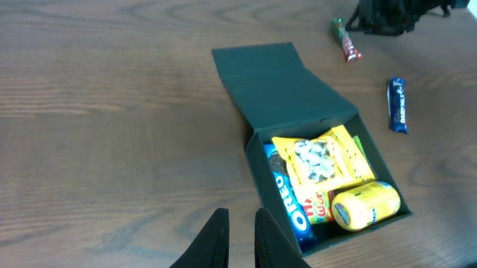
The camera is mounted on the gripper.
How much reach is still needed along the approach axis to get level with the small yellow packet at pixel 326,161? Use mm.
Roughly 274 mm.
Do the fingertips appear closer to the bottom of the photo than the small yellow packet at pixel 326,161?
Yes.
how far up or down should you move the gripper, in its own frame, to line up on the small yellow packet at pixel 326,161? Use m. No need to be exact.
Move the gripper 0.15 m down.
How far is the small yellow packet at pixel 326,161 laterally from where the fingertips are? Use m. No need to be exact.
It's 0.15 m to the right.
